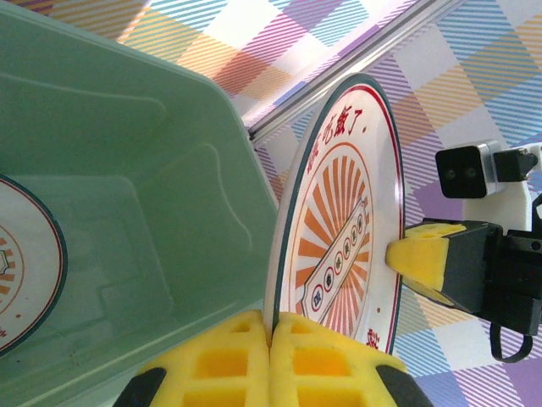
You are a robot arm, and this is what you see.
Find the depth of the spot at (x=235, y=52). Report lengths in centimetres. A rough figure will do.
53 centimetres.
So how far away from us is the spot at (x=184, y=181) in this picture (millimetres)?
I'd estimate 412 millimetres.
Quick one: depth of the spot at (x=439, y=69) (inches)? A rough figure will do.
24 inches from the camera.
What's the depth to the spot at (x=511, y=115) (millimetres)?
Estimated at 566 millimetres.
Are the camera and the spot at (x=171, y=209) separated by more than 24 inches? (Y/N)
N
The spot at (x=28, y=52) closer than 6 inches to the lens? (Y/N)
N
